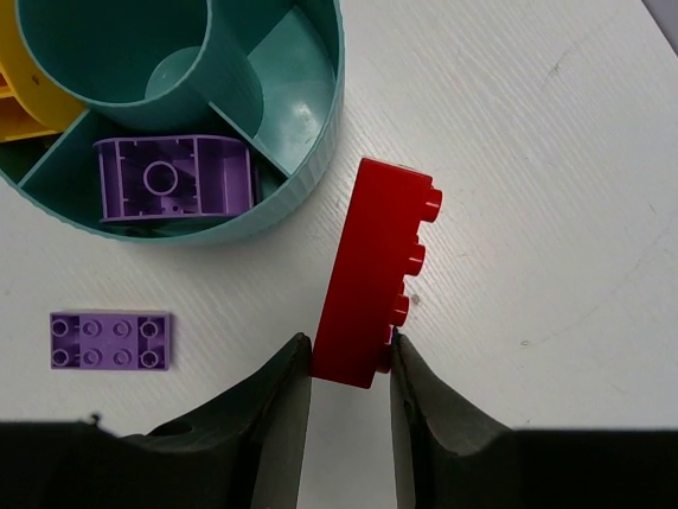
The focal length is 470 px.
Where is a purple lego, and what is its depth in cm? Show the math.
Pixel: (90, 341)
Opposite edges: (51, 341), (170, 341)
Span in pixels = 170 - 51 = 119 px
True span ≈ 6.4 cm
Depth = focal length × true span / span in pixels = 470 × 6.4 / 119 = 25.3 cm
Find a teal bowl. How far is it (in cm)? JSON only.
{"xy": [248, 70], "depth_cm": 20.9}
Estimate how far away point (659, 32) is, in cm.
27.8
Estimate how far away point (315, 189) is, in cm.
27.3
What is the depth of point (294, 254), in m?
0.28
